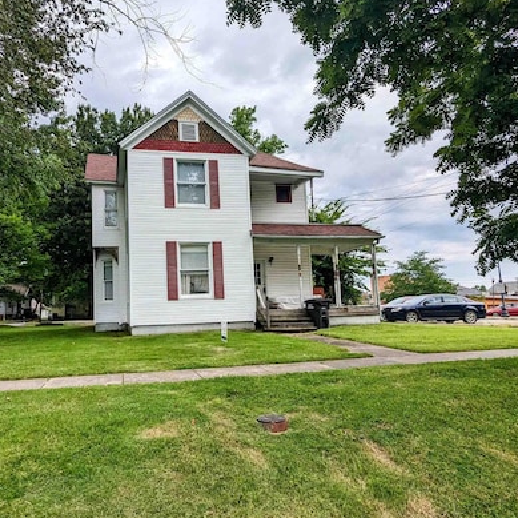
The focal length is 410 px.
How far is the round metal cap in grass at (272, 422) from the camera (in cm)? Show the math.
Edges: (257, 421), (288, 421)
True size ≈ 30.6 cm
Size in pixels = 288 - 257 = 31 px
Distance = focal length * true size / size in pixels = 410 * 30.6 / 31 = 404.7 cm
